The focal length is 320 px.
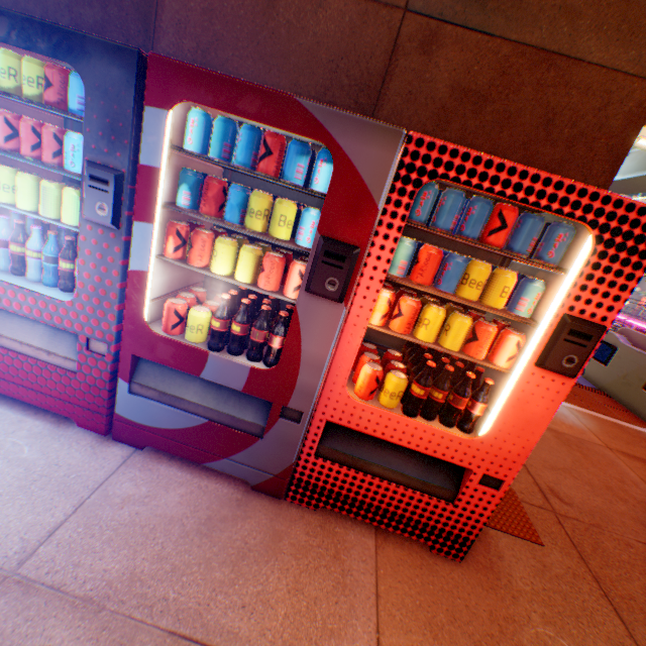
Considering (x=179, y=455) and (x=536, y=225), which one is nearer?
(x=536, y=225)

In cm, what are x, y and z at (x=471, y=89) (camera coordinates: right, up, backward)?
(88, 138, -191)

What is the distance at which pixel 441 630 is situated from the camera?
154 centimetres

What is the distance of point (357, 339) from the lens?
159 centimetres

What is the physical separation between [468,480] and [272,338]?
131 cm

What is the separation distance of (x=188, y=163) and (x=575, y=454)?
456 cm

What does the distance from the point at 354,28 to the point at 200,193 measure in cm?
137

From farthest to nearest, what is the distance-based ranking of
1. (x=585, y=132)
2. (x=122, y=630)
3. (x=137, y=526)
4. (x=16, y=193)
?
(x=585, y=132) → (x=16, y=193) → (x=137, y=526) → (x=122, y=630)

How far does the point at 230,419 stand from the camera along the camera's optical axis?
1.84 meters

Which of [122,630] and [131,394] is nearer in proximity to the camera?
[122,630]

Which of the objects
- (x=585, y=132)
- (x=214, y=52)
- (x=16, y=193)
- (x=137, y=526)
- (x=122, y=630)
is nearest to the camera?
(x=122, y=630)

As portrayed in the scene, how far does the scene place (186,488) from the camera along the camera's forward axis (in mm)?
1828

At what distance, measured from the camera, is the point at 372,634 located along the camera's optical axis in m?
1.44

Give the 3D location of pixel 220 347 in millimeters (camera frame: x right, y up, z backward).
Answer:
(-567, -137, -1789)

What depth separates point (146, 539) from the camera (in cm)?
153

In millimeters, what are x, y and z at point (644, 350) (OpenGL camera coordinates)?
(5774, -499, -5801)

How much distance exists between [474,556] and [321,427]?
1.28m

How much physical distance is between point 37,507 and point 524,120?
10.8 feet

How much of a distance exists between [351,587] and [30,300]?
2266 mm

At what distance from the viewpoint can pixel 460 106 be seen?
1945 mm

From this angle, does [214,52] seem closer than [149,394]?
No

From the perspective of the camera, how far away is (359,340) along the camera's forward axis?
1586mm

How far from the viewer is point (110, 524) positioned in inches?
60.7
